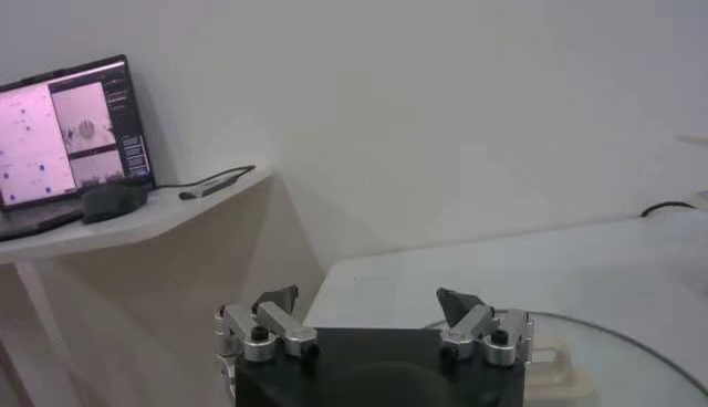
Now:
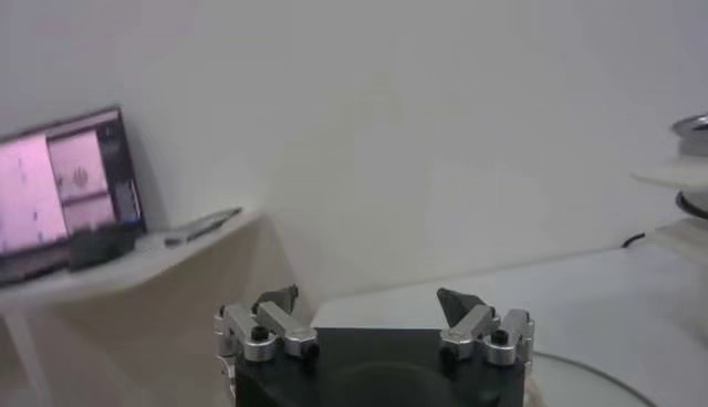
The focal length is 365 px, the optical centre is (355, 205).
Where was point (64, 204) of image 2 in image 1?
[71, 156]
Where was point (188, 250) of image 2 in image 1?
[204, 204]
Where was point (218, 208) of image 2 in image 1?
[230, 164]
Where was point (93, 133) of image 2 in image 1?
[99, 84]
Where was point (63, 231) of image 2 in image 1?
[71, 184]
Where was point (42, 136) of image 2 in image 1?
[45, 86]
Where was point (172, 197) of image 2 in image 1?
[180, 153]
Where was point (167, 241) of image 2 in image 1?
[182, 195]
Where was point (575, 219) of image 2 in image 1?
[595, 186]
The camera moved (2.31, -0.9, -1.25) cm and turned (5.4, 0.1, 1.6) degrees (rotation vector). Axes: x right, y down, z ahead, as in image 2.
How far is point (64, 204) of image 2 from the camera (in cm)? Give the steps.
In image 1: (71, 156)
Lens distortion: small
With the camera's turn undone = (71, 156) rotated by (-5.4, -0.1, -1.6) degrees = (71, 199)
Disparity in x = 71 - 64 = 7 px, too small to triangulate
Estimated depth ~ 71.0 cm
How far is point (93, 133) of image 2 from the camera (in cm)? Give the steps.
In image 1: (99, 84)
Lens distortion: small
With the camera's turn undone = (99, 84) rotated by (-5.4, -0.1, -1.6) degrees = (102, 128)
Disparity in x = 102 - 93 = 9 px, too small to triangulate
Estimated depth ~ 70.0 cm
